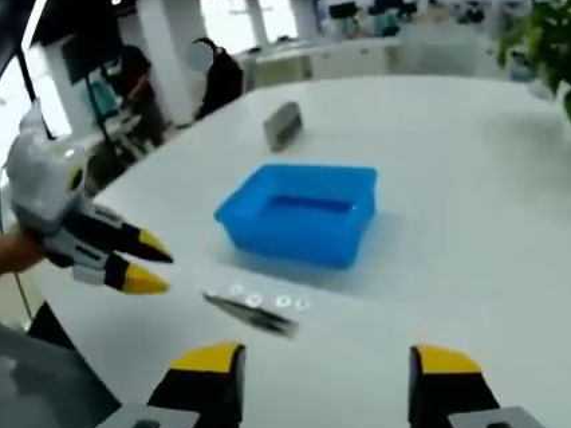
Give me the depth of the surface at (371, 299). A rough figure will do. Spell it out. twenty-five centimetres
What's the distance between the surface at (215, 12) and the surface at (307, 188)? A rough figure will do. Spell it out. five hundred thirty-six centimetres
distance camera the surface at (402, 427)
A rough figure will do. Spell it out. fifteen centimetres
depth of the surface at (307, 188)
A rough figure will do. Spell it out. thirty-eight centimetres
